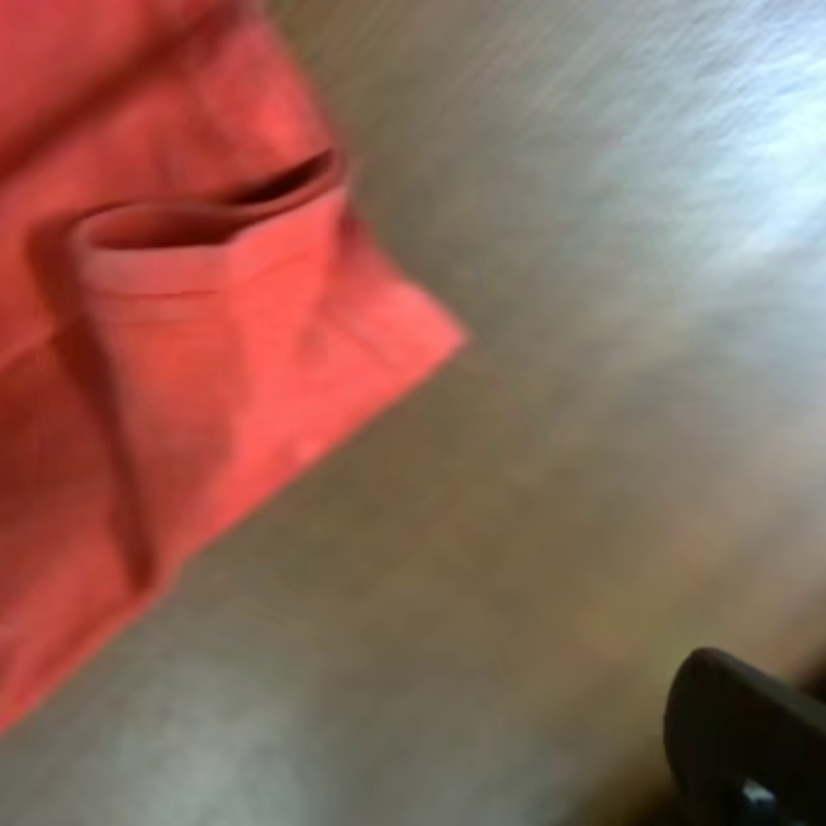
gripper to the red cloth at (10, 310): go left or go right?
Left

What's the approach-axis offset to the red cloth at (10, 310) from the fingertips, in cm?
About 5.4 centimeters

